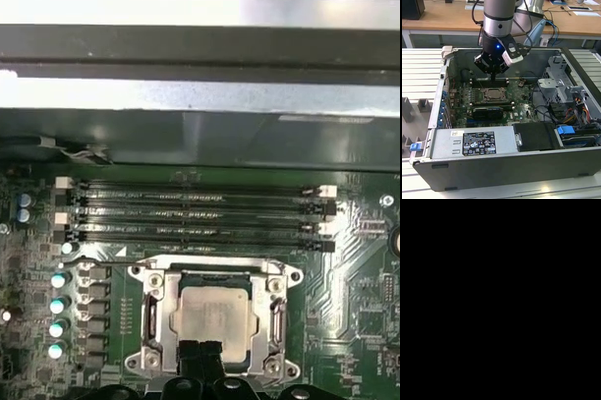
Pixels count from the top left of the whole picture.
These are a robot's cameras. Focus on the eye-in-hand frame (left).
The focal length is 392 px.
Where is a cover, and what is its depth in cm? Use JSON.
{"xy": [157, 312], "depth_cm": 22.5}
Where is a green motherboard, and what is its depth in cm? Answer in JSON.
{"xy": [363, 293], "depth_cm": 22.7}
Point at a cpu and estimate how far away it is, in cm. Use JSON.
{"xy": [210, 313], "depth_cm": 22.3}
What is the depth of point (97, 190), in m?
0.23
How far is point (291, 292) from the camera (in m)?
0.23
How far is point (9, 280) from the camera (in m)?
0.24
